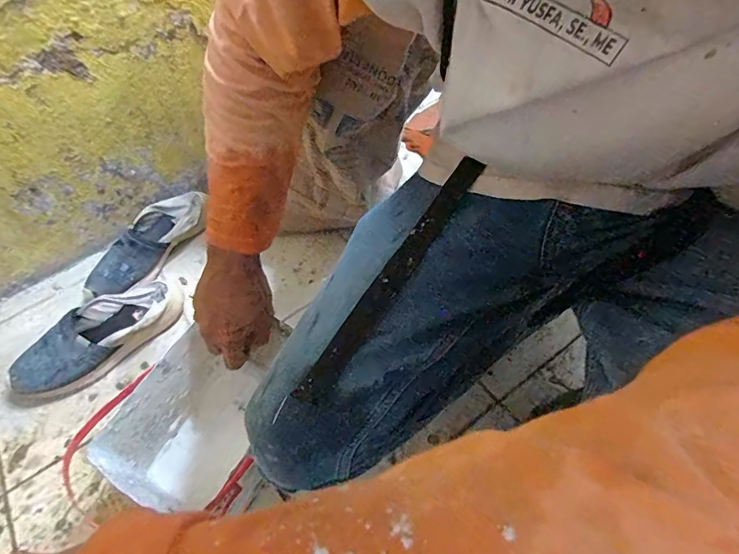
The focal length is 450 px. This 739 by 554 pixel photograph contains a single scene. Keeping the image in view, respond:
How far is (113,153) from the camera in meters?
0.73

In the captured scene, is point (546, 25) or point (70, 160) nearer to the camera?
point (546, 25)

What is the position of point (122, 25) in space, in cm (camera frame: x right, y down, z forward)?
(-35.4, -36.0, 63.1)

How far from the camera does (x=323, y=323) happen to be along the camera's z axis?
0.41m

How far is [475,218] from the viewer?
1.270 feet

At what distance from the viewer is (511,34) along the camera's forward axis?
22.4 centimetres

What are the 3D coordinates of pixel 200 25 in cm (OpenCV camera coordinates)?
(-26.4, -39.4, 69.1)

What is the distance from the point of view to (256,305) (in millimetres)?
506

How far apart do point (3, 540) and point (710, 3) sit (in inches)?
32.61

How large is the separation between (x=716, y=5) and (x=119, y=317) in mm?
782

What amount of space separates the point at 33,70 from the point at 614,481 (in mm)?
791

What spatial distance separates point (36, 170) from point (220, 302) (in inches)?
17.55

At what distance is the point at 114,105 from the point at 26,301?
1.251ft

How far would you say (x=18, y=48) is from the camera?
576 mm

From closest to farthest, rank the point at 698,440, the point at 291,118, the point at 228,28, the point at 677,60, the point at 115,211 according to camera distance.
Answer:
the point at 698,440 < the point at 677,60 < the point at 228,28 < the point at 291,118 < the point at 115,211

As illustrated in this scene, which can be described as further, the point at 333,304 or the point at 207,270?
the point at 207,270

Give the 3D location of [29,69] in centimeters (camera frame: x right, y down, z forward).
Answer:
(-46.1, -28.2, 59.7)

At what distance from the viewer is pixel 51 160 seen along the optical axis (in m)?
0.69

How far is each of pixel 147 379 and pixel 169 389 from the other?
42 mm

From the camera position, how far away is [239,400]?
2.126 feet

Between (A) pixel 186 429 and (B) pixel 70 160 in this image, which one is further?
(B) pixel 70 160

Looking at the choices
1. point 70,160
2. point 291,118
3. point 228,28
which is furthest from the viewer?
point 70,160

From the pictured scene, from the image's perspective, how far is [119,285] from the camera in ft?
2.39
